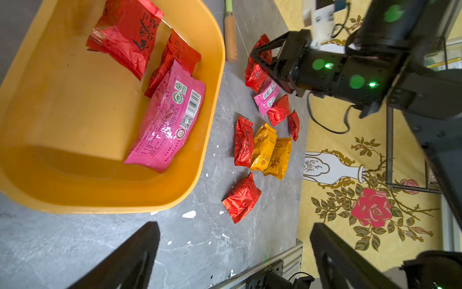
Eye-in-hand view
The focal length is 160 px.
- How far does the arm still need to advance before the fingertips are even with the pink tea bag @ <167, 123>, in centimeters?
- 12.0 cm or so.
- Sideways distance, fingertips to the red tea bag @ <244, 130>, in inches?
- I'd say 1.1 in to the right.
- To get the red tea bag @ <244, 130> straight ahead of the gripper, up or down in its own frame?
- Move the gripper down.
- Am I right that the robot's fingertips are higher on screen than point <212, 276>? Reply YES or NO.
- YES.
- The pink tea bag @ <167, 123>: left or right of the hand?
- Left, no doubt.
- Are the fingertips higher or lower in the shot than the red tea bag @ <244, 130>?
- In the shot, the fingertips appear lower than the red tea bag @ <244, 130>.
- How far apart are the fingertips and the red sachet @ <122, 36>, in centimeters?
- Around 20.4 cm to the red sachet @ <122, 36>.
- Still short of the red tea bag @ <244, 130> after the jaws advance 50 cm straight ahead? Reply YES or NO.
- NO
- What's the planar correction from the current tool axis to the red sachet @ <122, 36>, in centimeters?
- Shift 11.4 cm to the left and 10.3 cm up.
